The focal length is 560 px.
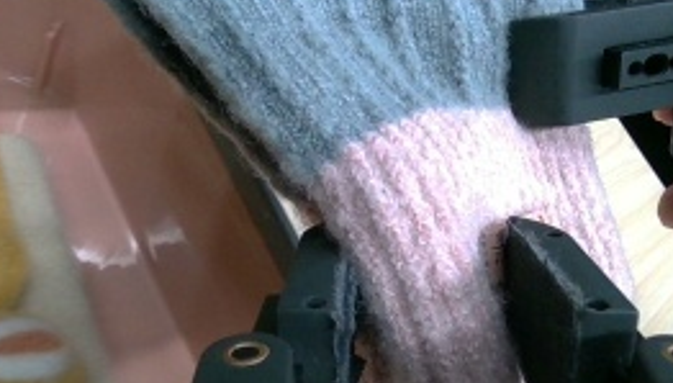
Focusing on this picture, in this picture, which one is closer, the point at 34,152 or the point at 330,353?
the point at 330,353

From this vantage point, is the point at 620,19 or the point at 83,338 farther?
the point at 83,338

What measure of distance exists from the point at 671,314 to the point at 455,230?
46.0 centimetres

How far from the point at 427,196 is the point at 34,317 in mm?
126

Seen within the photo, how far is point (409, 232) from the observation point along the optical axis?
84 millimetres

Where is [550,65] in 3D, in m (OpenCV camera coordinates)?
(0.046, -0.027, 0.118)

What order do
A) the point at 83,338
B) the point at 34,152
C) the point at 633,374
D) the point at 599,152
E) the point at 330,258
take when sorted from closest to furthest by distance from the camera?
the point at 633,374, the point at 330,258, the point at 83,338, the point at 34,152, the point at 599,152

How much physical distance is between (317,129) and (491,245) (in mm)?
35

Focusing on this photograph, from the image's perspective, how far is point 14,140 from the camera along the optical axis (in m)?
0.21

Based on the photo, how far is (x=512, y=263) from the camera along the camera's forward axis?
3.56 inches

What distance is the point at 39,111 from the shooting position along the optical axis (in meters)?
0.25

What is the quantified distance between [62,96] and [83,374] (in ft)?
0.46

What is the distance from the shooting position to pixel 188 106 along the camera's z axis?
0.20 m

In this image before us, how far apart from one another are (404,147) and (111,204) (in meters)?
0.19

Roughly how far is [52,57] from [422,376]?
221 mm

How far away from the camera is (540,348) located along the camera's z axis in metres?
0.08

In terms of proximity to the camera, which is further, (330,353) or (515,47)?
(515,47)

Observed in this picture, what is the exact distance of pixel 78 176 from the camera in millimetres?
245

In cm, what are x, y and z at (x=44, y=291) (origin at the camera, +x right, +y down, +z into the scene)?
(-9.0, 3.1, 17.8)

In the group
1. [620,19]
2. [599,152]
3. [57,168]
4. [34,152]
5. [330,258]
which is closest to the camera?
[330,258]

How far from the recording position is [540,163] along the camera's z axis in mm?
116

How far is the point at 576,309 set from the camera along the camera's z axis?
67 mm

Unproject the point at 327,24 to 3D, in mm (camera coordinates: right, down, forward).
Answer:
(-1, -26, 91)
